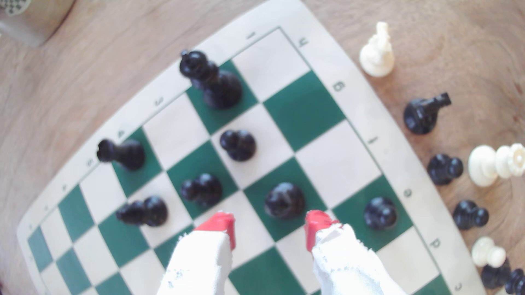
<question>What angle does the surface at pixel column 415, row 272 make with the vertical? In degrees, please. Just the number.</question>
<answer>90</answer>
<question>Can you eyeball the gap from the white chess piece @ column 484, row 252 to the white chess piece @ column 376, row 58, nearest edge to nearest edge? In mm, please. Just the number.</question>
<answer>120</answer>
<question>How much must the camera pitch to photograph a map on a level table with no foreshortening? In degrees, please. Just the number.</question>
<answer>14</answer>
